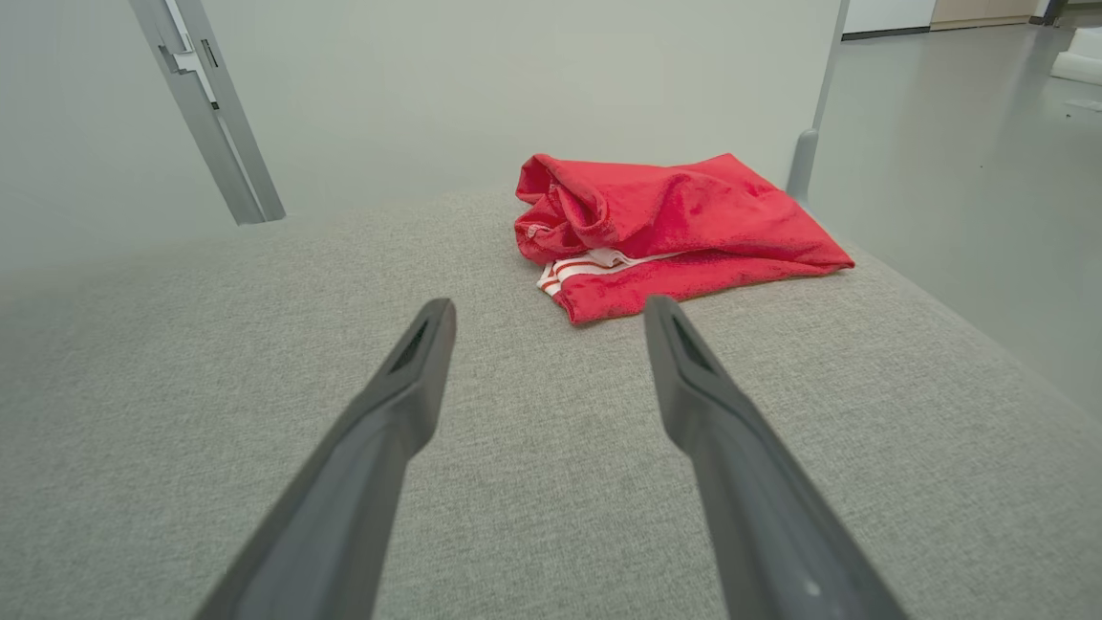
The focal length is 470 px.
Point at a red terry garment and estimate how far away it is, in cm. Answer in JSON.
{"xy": [636, 231], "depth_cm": 28.4}
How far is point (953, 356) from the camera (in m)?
0.250
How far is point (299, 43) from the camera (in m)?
0.634
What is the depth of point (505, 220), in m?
0.396
